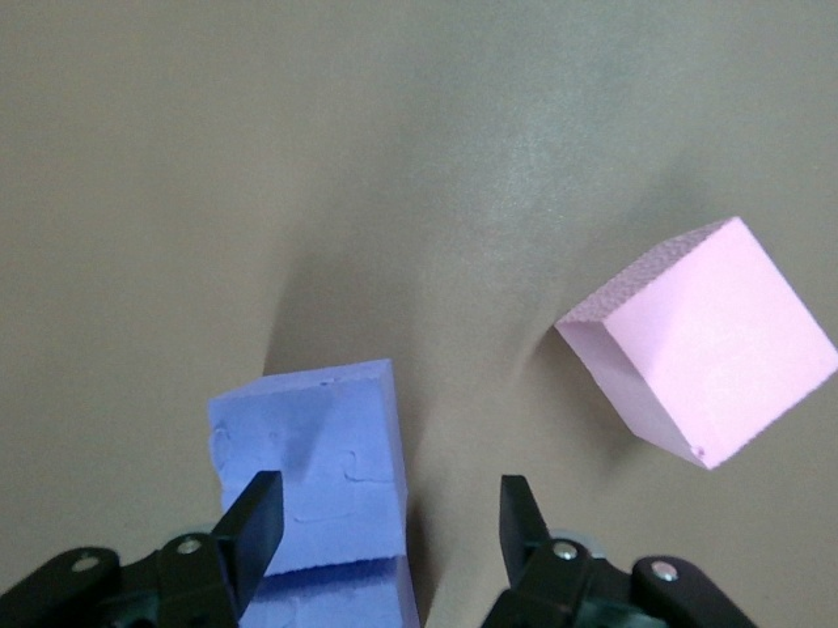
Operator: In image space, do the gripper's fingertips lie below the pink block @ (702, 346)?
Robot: Yes.
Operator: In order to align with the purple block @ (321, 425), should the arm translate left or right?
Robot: Left.
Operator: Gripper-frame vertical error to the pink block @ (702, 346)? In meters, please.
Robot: Up: 0.053 m.
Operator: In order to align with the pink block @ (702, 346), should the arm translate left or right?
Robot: Right.
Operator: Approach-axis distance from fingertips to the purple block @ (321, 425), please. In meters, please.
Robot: 0.007 m.
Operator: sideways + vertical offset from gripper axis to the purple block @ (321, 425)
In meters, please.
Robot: Left: 0.024 m, up: 0.026 m.
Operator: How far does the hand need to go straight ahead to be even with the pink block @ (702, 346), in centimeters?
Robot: 1.1 cm.
